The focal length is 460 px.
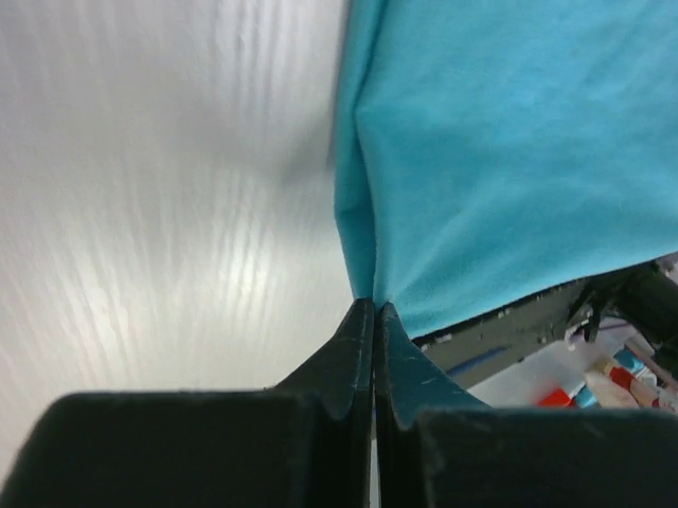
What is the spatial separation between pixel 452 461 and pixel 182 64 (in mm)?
108

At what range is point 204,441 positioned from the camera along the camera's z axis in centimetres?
3.3

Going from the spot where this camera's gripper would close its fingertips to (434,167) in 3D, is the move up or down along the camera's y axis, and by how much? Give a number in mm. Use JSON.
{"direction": "up", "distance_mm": 48}

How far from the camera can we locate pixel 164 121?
0.382 feet

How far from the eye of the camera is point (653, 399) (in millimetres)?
726

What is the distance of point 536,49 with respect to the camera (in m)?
0.150

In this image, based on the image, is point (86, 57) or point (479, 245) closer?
point (86, 57)

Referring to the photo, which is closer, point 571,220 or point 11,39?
point 11,39

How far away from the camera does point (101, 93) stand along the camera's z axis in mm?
105

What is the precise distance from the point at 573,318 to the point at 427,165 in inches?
14.56

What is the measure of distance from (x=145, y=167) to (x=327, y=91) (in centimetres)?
5.4

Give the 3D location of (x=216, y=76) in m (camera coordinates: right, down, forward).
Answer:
(-0.030, -0.044, 0.115)

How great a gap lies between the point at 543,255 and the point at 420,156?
72 millimetres

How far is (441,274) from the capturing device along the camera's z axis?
6.15 inches

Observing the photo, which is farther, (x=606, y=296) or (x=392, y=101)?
(x=606, y=296)

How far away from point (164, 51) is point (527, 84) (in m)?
0.118

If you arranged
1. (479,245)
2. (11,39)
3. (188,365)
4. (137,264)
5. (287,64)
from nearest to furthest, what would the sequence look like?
(11,39)
(287,64)
(137,264)
(479,245)
(188,365)

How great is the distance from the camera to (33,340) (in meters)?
0.144

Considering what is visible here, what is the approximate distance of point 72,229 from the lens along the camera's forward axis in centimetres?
12.5

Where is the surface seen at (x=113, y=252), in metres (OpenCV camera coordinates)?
(-0.065, 0.000, 0.137)

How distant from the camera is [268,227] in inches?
6.31

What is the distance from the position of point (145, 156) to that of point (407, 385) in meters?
0.088

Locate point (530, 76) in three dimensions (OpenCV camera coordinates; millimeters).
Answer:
(67, -62, 155)

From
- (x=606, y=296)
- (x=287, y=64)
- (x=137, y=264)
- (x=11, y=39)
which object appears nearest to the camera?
(x=11, y=39)

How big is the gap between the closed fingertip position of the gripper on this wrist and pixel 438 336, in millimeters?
175

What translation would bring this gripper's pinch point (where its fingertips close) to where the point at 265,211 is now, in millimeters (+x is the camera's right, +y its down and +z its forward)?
(-35, -34, 5)

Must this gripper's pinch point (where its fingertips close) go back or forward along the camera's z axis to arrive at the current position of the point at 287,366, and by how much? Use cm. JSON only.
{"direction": "forward", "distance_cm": 8.6}
